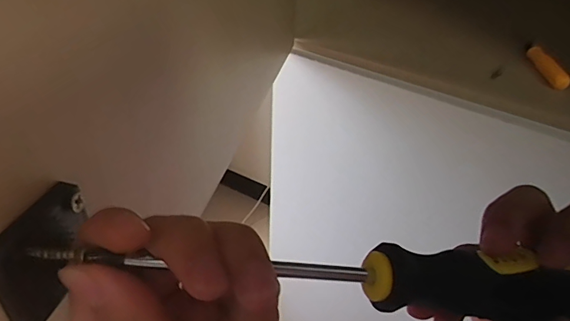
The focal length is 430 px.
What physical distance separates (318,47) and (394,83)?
0.098m

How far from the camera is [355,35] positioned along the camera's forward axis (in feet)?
1.992

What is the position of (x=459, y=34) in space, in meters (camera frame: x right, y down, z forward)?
(0.255, -0.184, 0.624)

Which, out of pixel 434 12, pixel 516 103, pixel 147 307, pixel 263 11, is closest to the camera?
pixel 147 307

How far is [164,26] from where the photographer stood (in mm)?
604

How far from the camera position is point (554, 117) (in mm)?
393

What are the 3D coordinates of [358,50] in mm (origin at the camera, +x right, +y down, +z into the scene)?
(108, -161, 623)

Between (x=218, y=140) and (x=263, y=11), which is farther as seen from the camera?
(x=218, y=140)

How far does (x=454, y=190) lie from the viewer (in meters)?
0.489

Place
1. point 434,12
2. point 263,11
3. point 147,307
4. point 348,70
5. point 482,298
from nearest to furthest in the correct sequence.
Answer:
point 147,307, point 482,298, point 348,70, point 263,11, point 434,12

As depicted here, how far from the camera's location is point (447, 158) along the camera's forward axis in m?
0.459

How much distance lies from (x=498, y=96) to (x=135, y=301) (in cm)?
38.7

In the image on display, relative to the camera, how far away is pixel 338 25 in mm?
619

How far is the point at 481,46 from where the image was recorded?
2.007 ft

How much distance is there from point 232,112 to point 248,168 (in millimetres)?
975

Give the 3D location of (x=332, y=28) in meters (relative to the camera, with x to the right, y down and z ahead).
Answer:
(0.070, -0.195, 0.631)

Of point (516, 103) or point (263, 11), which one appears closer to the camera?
point (516, 103)

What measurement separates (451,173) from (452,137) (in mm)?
54

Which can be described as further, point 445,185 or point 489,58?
point 489,58

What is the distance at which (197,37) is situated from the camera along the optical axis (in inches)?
23.24

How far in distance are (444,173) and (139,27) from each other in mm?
451

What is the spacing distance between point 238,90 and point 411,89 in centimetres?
26.5

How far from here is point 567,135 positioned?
0.382 metres
